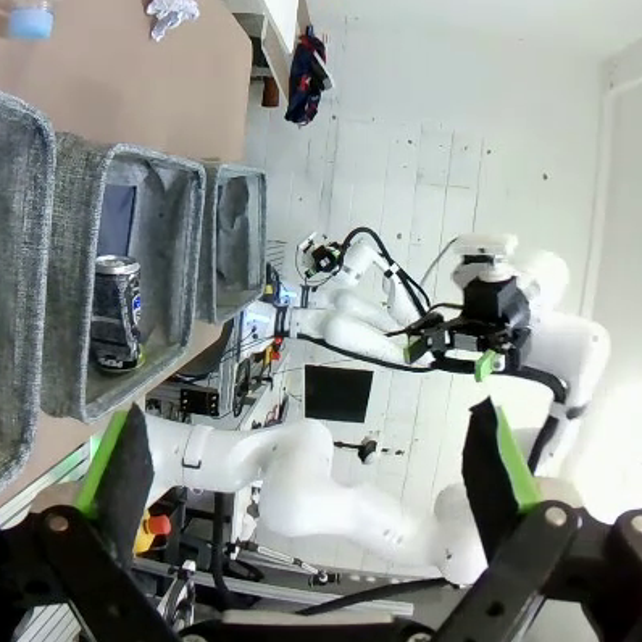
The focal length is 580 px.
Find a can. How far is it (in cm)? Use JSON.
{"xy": [116, 273], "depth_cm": 54.9}
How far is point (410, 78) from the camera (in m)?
3.736
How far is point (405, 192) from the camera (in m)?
3.798
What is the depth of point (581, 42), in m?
3.237
